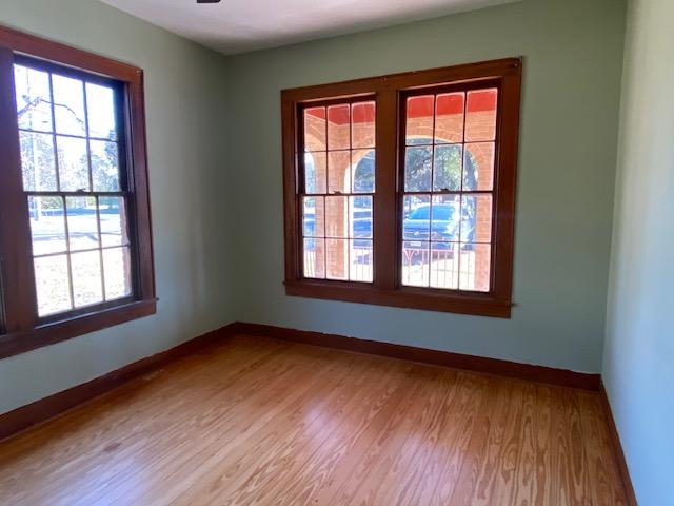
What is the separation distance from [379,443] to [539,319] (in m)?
1.56

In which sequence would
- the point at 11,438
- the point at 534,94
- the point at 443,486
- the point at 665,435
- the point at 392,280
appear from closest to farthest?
the point at 665,435, the point at 443,486, the point at 11,438, the point at 534,94, the point at 392,280

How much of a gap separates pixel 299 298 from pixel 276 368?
2.51 feet

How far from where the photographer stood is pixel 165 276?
11.6ft

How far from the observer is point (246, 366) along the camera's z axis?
351 cm

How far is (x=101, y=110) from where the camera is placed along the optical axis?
3.01 meters

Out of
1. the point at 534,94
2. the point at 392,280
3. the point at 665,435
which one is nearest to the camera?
the point at 665,435

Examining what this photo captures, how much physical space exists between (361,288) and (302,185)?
1117 mm

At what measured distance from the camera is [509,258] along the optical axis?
3139 millimetres

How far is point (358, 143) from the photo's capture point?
11.9 feet

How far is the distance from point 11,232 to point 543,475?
10.6 feet

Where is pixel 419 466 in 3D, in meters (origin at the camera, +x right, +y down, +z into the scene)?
(0.43, 1.12, 2.20)

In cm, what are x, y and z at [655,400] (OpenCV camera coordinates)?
(124, 57, 162)

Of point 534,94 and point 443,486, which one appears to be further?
point 534,94

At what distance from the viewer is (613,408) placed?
8.11ft

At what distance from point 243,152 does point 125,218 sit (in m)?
1.34

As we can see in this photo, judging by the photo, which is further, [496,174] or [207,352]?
[207,352]

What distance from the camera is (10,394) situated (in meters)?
2.48

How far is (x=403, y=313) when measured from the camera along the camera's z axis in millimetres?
3570

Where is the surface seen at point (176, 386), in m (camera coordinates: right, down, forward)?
(-1.21, 1.00, 3.14)

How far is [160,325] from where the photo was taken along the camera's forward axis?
349cm

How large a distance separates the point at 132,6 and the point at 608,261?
3.76 metres

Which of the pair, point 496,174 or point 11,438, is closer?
point 11,438
